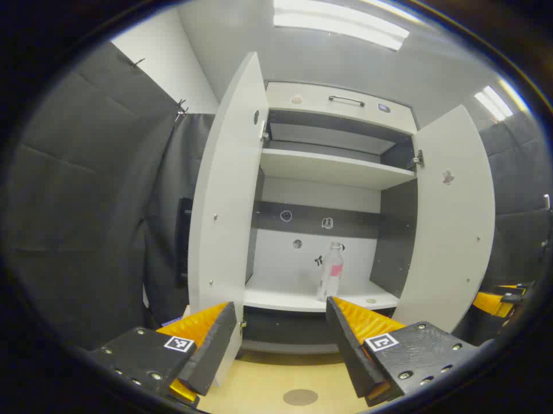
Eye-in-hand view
Estimate the true distance between point (190,260) and the bottle at (331,271). Roughly 419 mm
Measure how much further back point (299,87) is relative to point (222,167). Roughly 293 mm
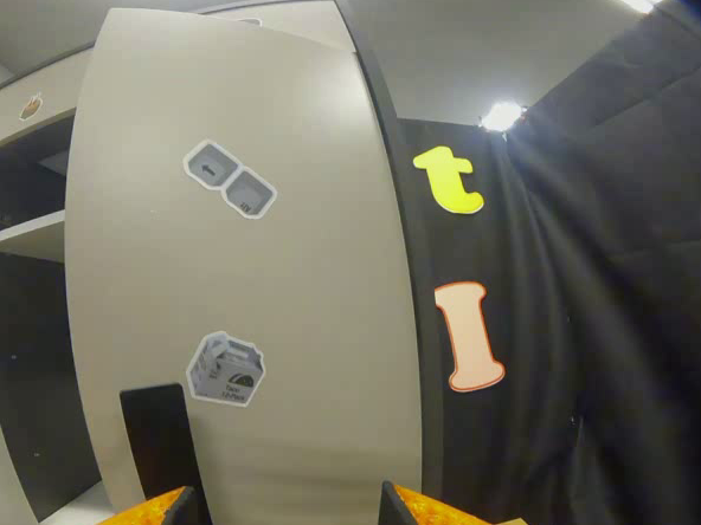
Estimate the true distance between point (463,84) and point (476,296). Roughly 1134 mm
Measure how much further back point (476,296) is relative to point (155,348). Roughly 760 mm
